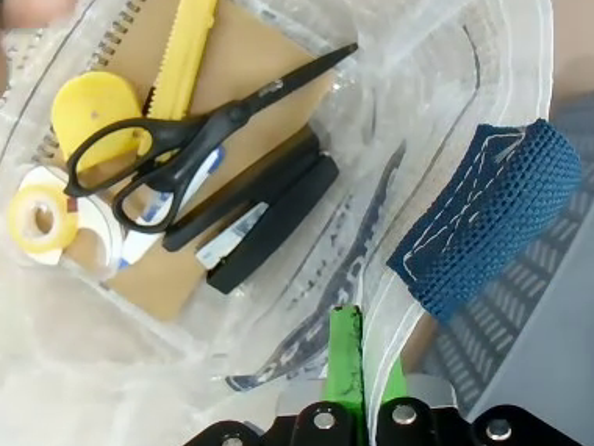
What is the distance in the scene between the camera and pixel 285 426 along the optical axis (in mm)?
108

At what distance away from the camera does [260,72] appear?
0.916 ft

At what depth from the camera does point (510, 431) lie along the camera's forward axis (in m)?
0.096

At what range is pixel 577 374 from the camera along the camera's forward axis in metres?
0.356

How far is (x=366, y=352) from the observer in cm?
12.8

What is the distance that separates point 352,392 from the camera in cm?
11.6
